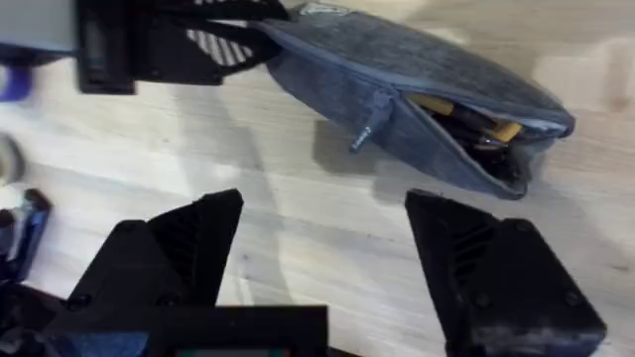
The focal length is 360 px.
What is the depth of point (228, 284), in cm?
44.1
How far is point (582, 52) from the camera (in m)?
0.255
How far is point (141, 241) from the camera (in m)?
0.133
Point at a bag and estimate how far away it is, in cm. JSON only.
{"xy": [358, 64], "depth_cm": 22.4}
